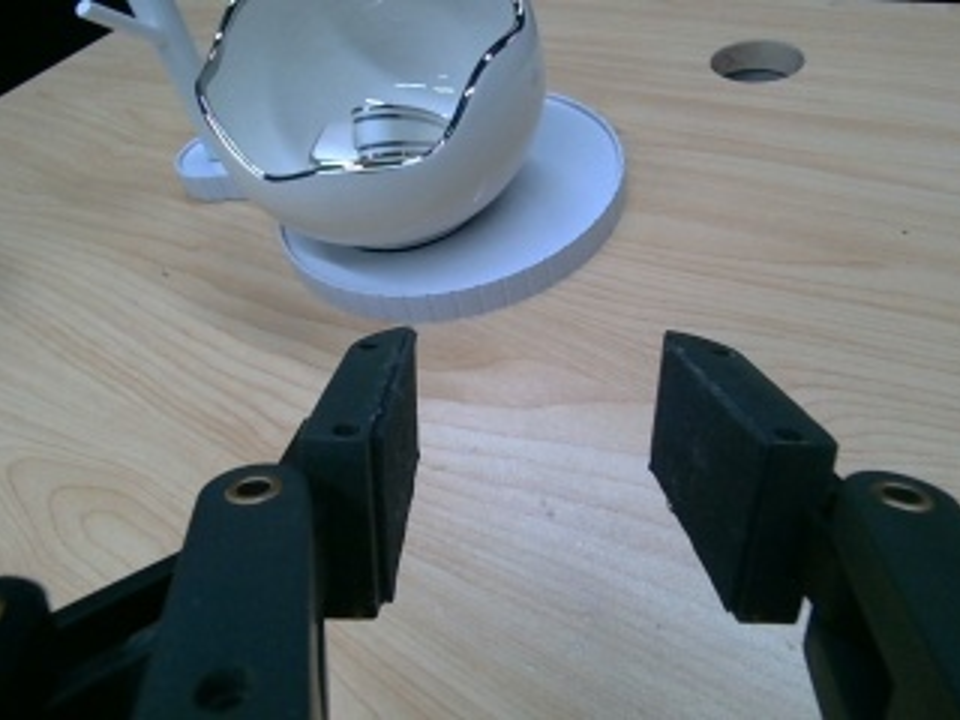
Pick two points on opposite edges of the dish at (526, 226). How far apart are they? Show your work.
Real span ~ 14.8 cm
Opposite edges: (332, 298), (623, 156)
Span in pixels = sqrt((623 - 332)**2 + (298 - 156)**2) = 324 px
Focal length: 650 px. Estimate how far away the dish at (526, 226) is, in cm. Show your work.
Depth = focal length * real span / span in pixels = 650 * 14.8 / 324 = 29.7 cm
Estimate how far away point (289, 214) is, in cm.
24.7
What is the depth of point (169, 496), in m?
0.235
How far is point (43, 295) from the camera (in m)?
0.332
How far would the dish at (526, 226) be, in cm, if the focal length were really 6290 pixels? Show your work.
Depth = focal length * real span / span in pixels = 6290 * 14.8 / 324 = 287.3 cm
